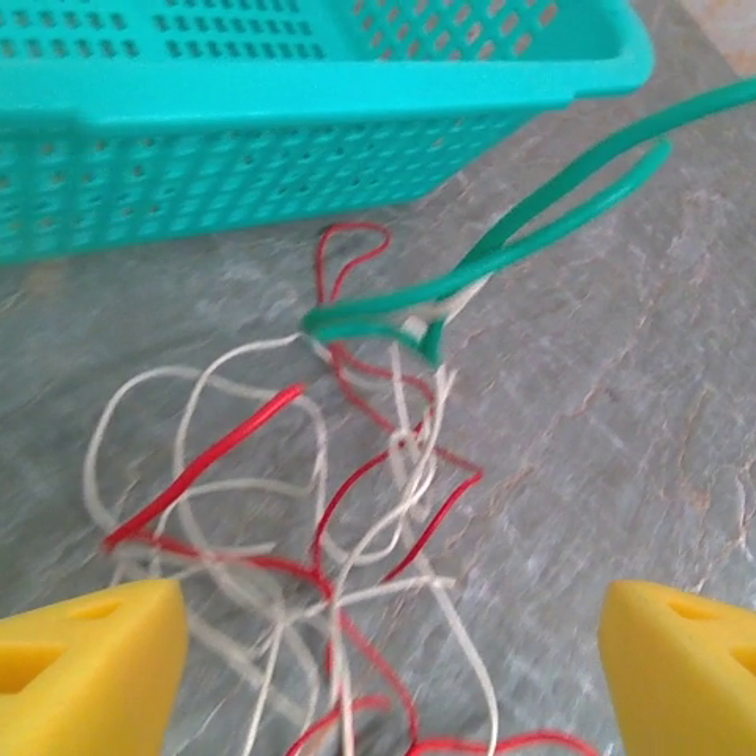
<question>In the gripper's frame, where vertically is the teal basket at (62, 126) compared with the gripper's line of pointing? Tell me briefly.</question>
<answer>Target offset 6 cm up.</answer>
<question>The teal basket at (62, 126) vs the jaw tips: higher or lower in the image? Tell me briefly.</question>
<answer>In the image, the teal basket at (62, 126) appears higher than the jaw tips.</answer>
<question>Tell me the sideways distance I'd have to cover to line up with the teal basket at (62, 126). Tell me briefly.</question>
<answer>It comes to 6 cm left.</answer>
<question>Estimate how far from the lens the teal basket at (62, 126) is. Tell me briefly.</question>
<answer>Around 11 cm.</answer>
